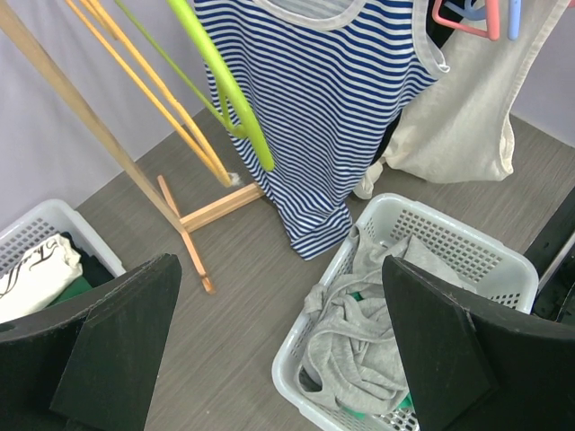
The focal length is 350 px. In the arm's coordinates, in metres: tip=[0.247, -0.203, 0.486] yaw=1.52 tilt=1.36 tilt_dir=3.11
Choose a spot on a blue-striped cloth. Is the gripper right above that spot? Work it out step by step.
Blue-striped cloth: at (324, 90)
Spot straight below the gripper: (305, 354)
Offset right in the picture ~ 0.036 m
Offset up in the picture ~ 0.281 m
Picture right, in the arm's axes = (cos(yaw), sin(yaw)) = (cos(1.52), sin(1.52)) = (0.051, 0.999)
Picture up, in the arm's axes = (-sin(yaw), cos(yaw)) = (-0.999, 0.051)
Move = offset right * picture right + offset up * picture up = 0.036 * (0.051, 0.999) + 0.281 * (-0.999, 0.051) = (-0.279, 0.050) m
Goal = tip + move = (0.247, -0.203) + (-0.279, 0.050) = (-0.032, -0.153) m
Length of the move = sqrt((-0.279)**2 + 0.050**2) = 0.283 m
Lined up (within 0.02 m)? 0.283 >= 0.02, so no
